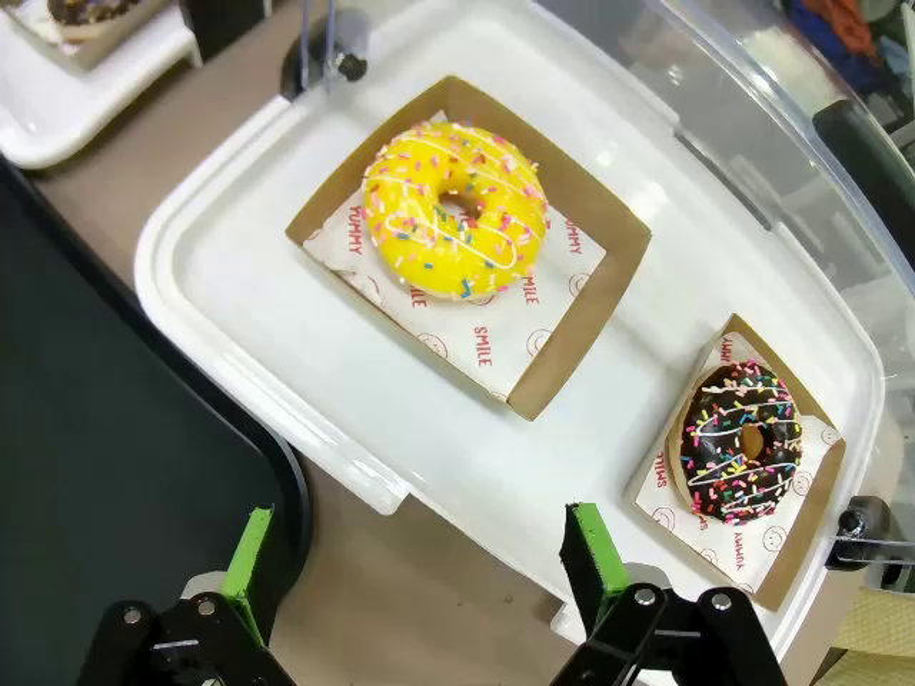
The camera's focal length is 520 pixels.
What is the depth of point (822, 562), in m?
0.267
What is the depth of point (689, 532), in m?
0.261
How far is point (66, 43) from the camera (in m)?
0.220
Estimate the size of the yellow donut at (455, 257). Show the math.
Physical span: about 8.8 cm
Opposite edges: (365, 210), (545, 210)
Span in pixels = 545 - 365 = 180 px
